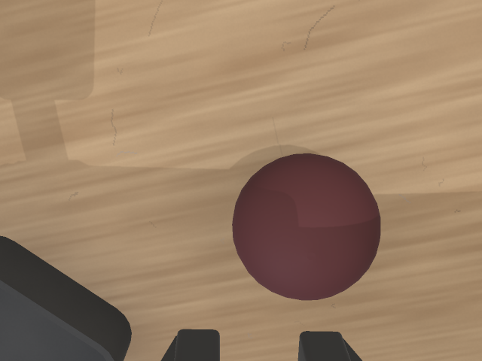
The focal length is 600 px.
**Question:** In end-effector terms, how much left/right and up/down until the tool tip points at point [134, 127]? Report lengths in inches.
**Answer:** 1.7 left / 0.6 up

**Question:** Are my fingertips within 2 inches of the ball @ [306, 226]? (Y/N)
**Answer:** N

**Question:** Please find the distance between point [441, 166] and the gripper's fingertips. Report lengths in inches.
**Answer:** 6.2

